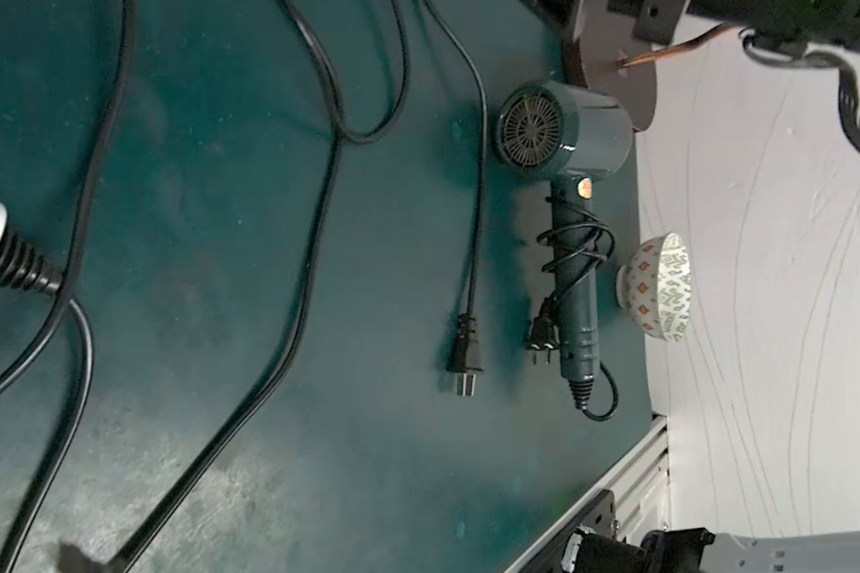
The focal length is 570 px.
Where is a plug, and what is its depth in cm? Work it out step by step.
Pixel: (463, 357)
Edge pixels: (459, 394), (474, 319)
Span in the image = √((474 - 459)² + (394 - 319)²) = 76 px
Real span ≈ 5.4 cm
Depth = focal length · real span / span in the image = 570 · 5.4 / 76 = 40.5 cm
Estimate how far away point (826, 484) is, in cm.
67.3
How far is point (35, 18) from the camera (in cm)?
22.4
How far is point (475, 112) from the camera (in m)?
0.448
